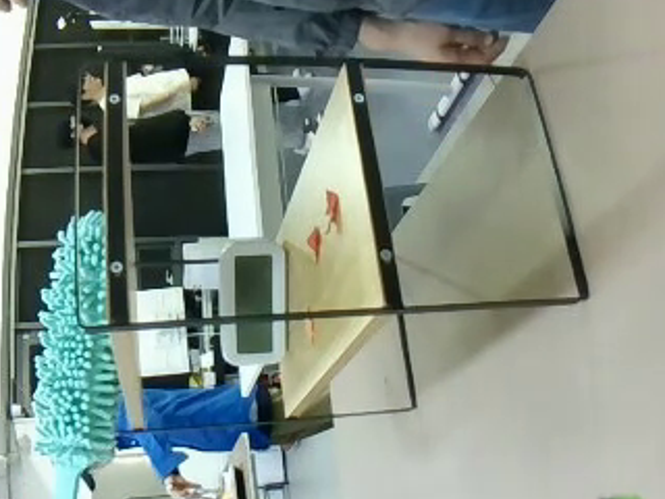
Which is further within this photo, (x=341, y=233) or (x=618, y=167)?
(x=341, y=233)

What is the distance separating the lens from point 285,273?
781 millimetres

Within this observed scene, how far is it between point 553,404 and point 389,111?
5.568 ft

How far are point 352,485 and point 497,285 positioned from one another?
621 mm

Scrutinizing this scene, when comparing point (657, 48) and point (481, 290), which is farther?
point (481, 290)

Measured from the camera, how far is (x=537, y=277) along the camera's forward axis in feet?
1.99

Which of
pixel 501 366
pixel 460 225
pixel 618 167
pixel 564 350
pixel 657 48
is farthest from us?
pixel 460 225

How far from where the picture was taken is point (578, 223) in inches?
21.42

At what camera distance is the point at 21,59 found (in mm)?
4575

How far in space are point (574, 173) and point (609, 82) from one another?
0.08 m

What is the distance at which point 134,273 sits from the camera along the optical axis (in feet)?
1.57

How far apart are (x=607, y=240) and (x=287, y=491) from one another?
13.522 feet

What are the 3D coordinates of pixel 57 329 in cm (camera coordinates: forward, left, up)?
(78.8, 30.7, -8.5)

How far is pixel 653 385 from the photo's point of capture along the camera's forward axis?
1.492 ft

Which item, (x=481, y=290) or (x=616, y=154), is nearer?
(x=616, y=154)

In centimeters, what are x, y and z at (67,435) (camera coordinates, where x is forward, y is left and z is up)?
(74.9, 28.6, -19.5)

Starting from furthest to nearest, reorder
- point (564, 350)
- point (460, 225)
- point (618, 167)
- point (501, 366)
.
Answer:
point (460, 225)
point (501, 366)
point (564, 350)
point (618, 167)

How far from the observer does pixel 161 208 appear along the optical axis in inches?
162.43

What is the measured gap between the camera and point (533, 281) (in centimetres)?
61.5

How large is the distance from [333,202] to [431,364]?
30.1 cm

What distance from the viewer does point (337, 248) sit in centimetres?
60.0

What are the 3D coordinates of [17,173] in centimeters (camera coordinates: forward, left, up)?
(448.1, 201.2, 51.2)

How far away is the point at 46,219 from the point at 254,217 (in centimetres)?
292.9
